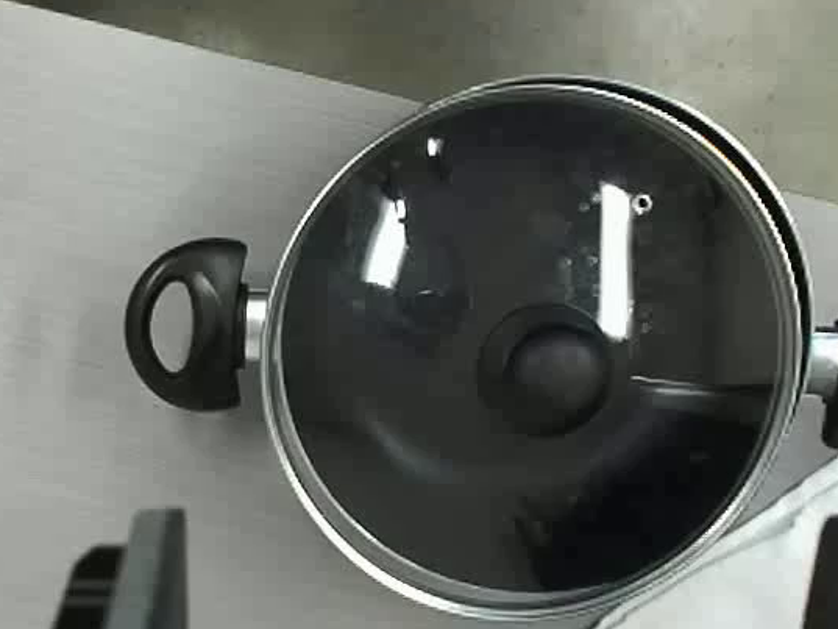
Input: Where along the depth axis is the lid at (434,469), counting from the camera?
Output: Around 61.6 cm.
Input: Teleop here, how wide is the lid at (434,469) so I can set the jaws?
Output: About 24.5 cm.
